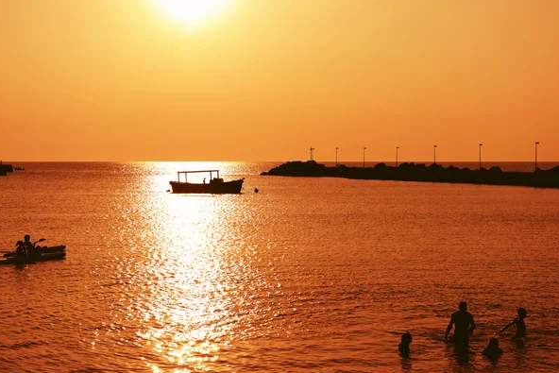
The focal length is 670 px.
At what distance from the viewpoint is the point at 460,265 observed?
158 feet

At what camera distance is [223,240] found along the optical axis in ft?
222

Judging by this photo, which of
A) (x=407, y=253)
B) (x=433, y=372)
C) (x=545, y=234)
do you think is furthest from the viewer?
(x=545, y=234)

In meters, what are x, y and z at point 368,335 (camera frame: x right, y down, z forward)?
(3.79, 6.34, 28.70)

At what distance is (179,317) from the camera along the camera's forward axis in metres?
32.1

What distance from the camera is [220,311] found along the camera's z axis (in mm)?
33558

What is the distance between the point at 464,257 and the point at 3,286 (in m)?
33.4

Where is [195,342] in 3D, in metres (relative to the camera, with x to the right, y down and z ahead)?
(-3.46, 6.45, 27.92)

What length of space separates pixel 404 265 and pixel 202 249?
771 inches

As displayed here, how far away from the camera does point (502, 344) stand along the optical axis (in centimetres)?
2744

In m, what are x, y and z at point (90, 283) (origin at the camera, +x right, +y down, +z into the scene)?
(-11.56, 5.94, 41.19)

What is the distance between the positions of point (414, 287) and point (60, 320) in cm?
1970

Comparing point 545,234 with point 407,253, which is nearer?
point 407,253

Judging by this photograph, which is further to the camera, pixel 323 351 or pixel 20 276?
pixel 20 276

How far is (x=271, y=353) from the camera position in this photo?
26394mm

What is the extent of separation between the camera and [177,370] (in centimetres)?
2434

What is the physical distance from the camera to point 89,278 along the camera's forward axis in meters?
43.3

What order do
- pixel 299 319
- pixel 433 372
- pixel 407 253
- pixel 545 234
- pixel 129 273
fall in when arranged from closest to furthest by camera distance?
1. pixel 433 372
2. pixel 299 319
3. pixel 129 273
4. pixel 407 253
5. pixel 545 234

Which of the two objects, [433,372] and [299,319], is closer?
[433,372]

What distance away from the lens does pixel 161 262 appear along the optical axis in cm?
5098

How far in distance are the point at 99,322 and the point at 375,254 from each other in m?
28.7

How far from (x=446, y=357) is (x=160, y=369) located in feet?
35.3

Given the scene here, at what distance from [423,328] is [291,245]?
3192 centimetres
